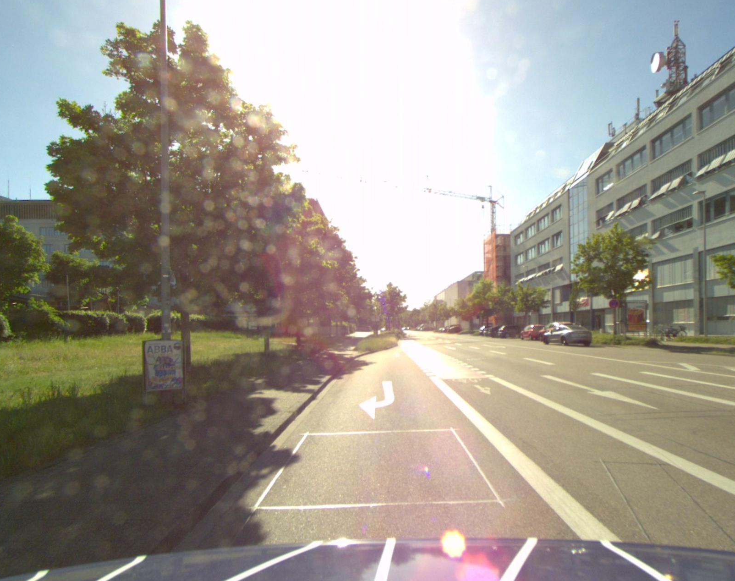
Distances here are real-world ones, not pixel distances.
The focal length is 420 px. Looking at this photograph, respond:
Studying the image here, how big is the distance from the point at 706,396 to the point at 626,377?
3.07m

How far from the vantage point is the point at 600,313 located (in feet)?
158

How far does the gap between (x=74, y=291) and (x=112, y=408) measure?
3067 cm

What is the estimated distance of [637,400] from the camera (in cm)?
812

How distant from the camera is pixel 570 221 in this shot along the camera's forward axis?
172 ft

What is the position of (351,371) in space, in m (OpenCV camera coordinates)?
(-0.56, 3.14, 15.88)

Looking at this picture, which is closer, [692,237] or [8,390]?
[8,390]

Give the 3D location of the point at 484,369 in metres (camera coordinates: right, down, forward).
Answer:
(4.37, 2.92, 15.00)

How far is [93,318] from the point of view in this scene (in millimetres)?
30570

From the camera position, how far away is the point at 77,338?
93.8 ft

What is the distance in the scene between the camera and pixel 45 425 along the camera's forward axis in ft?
18.5

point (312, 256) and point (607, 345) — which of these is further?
point (607, 345)

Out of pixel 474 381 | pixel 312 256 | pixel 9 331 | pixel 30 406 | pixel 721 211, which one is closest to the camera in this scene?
pixel 30 406

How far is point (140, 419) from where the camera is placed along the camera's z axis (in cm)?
688

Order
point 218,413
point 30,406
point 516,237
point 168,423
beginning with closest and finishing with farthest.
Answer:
point 168,423
point 218,413
point 30,406
point 516,237

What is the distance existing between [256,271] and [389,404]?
194 inches

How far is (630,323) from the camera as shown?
2526cm

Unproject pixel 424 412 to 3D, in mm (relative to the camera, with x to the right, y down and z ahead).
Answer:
(1125, 2362, 7845)

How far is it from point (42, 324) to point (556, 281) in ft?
179

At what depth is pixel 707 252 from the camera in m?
25.1

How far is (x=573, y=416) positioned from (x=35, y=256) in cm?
3212

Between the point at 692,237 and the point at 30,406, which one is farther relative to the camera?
the point at 692,237

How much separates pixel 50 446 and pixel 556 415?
7.43m
